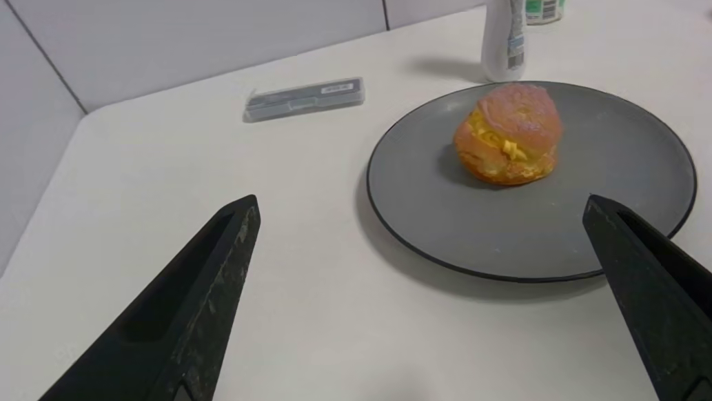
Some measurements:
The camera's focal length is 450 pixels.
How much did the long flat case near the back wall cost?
Can't tell from the photo.

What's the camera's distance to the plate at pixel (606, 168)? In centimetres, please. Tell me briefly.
About 31.5cm from the camera.

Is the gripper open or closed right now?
Open.

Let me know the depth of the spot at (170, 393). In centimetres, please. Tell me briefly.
Depth: 7.1cm.

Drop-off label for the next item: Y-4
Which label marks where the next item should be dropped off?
The next item should go to Y-4.

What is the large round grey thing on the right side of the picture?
A plate.

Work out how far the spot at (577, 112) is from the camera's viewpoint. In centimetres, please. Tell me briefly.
About 36.1cm from the camera.

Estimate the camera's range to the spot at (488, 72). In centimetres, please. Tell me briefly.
I'd say 44.4cm.

